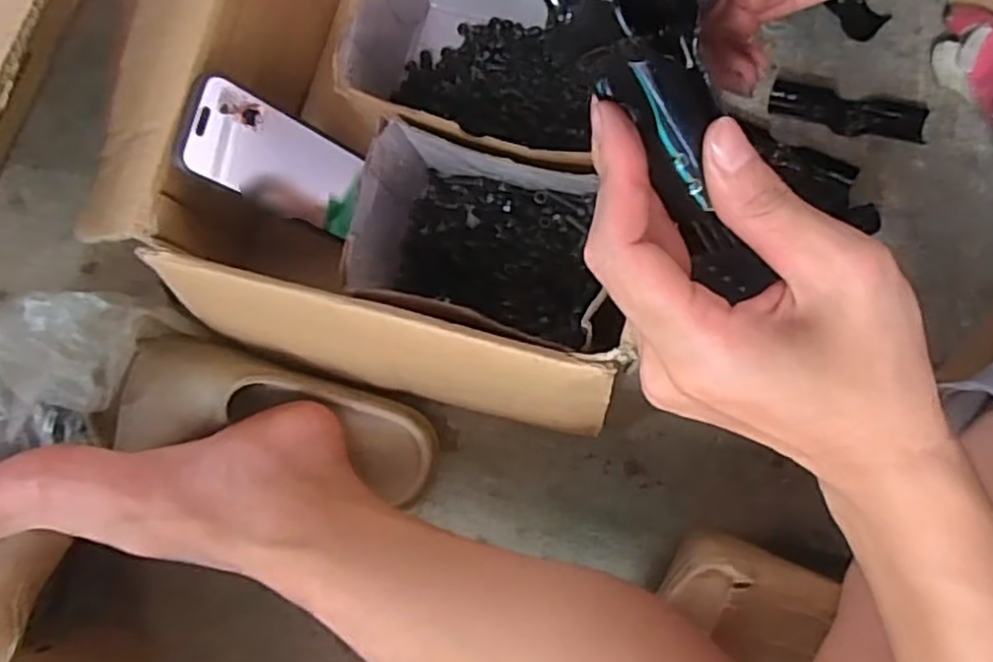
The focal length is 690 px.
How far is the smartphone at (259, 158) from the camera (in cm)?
49.4
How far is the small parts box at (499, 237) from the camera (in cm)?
50.3
